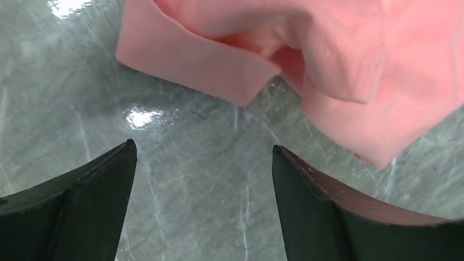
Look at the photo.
The distance between the lens and the pink cloth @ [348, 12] is 113 mm.
To line the gripper up with the pink cloth, it needs to move 56 mm to the right.
